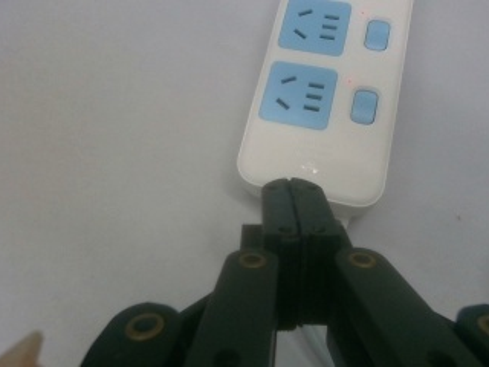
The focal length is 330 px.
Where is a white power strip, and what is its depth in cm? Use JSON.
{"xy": [323, 109], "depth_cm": 16.2}
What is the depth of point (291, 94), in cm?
16.5
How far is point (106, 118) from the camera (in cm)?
20.3
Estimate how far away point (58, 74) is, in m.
0.214
